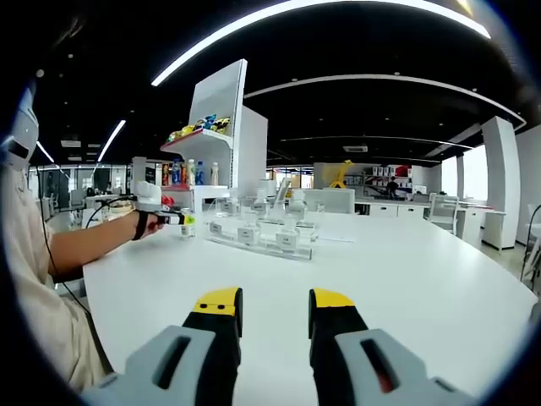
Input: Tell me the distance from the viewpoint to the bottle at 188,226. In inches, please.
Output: ~19.5 in
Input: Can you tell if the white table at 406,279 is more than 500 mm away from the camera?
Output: no
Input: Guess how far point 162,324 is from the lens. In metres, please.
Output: ~0.144 m
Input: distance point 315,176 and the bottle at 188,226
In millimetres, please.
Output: ~5276 mm
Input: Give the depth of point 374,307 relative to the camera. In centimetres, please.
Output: ~19.4 cm
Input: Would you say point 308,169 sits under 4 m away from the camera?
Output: no
